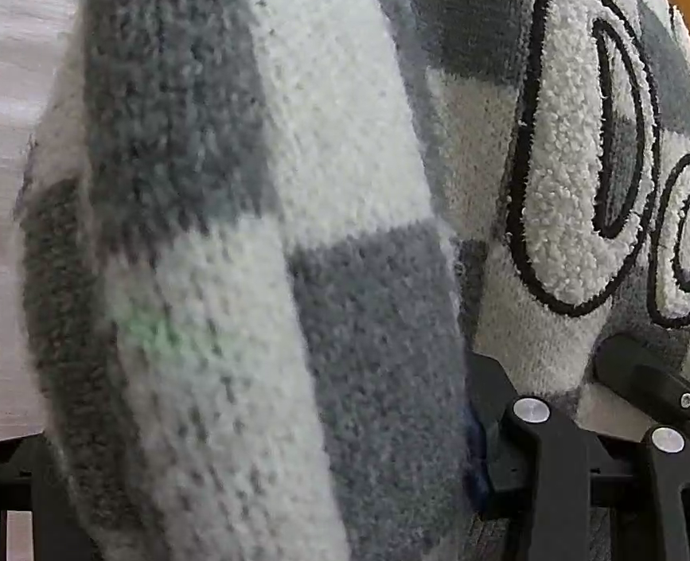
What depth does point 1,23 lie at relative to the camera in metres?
0.312

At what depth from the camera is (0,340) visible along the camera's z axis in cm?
33.2

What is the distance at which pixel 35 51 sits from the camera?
0.337 meters

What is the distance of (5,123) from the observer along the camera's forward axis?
12.69 inches

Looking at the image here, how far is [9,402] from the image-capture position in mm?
338

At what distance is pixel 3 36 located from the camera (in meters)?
0.315

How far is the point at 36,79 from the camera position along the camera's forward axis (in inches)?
13.43
